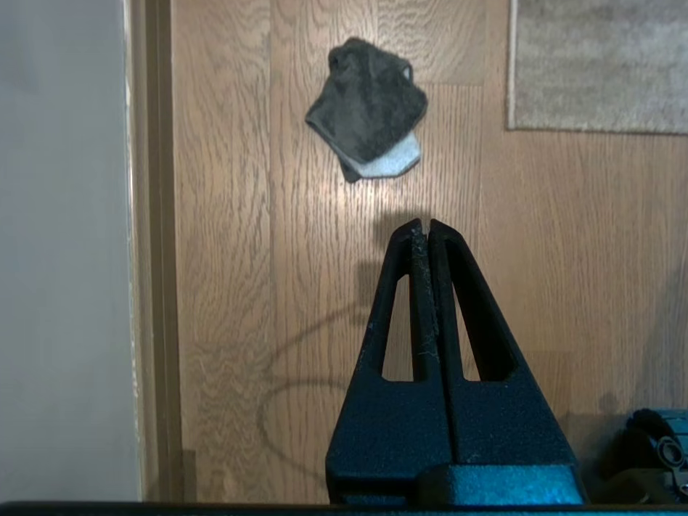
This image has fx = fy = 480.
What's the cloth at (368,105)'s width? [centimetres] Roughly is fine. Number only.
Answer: 12
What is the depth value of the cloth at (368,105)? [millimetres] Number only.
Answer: 520
